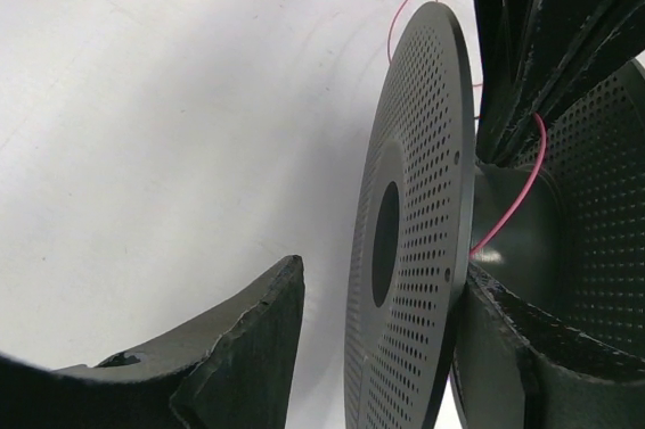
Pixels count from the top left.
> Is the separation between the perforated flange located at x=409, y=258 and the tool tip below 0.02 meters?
yes
